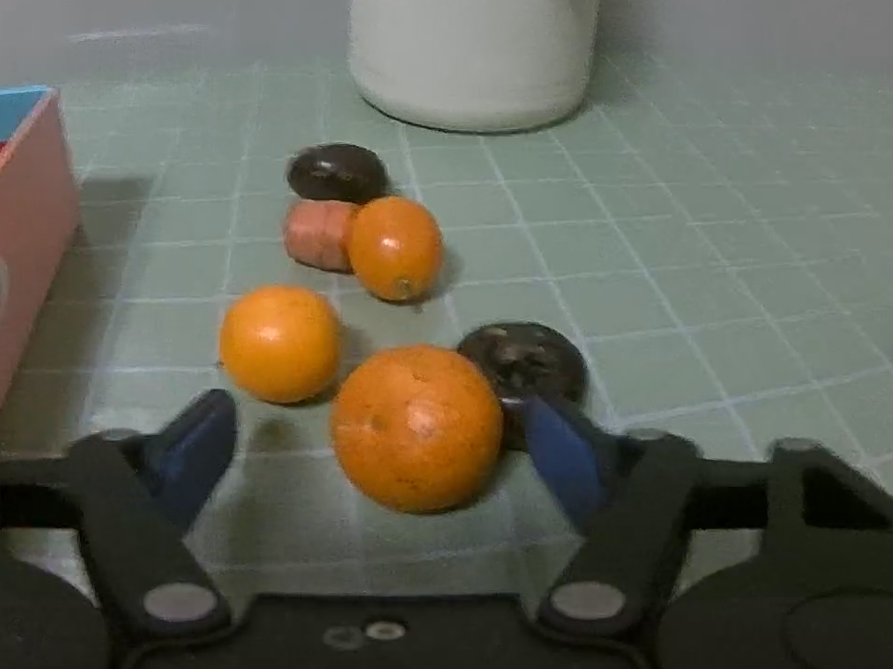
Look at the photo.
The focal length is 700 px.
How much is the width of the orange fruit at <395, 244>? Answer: That'd be about 0.03 m.
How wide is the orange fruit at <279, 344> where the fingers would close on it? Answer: My estimate is 0.03 m.
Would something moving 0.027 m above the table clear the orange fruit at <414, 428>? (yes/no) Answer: no
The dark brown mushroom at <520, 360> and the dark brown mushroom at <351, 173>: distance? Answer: Close to 0.11 m.
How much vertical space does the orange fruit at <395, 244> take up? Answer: It stands 0.03 m high.
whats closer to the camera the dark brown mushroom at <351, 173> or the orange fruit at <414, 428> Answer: I'd say the orange fruit.
